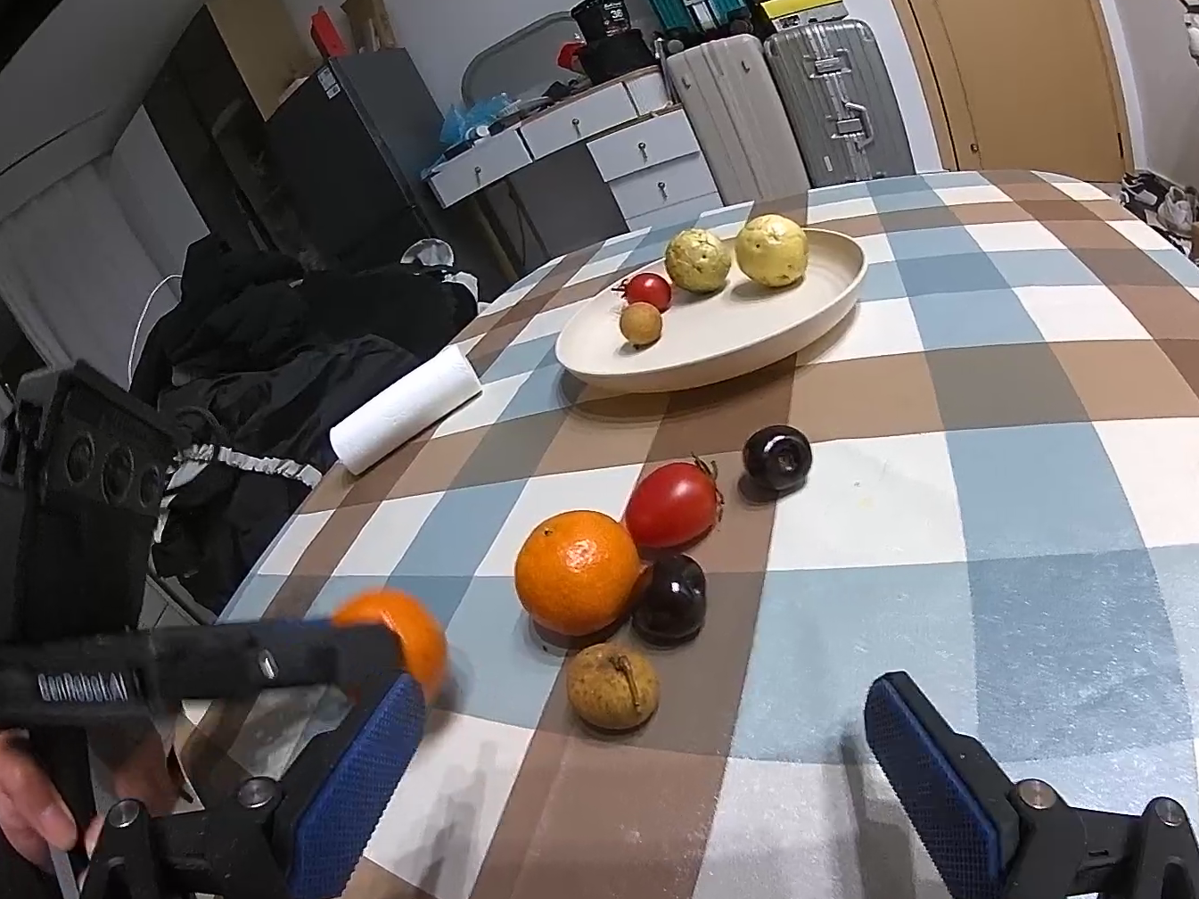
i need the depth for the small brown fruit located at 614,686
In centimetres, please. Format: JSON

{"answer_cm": 14.9}

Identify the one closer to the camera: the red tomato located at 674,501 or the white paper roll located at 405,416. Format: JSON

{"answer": "red tomato"}

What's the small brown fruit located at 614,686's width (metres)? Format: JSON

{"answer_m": 0.027}

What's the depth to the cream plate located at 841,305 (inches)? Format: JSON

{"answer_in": 9.9}

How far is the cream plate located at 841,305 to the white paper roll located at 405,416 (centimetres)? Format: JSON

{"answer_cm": 32.4}

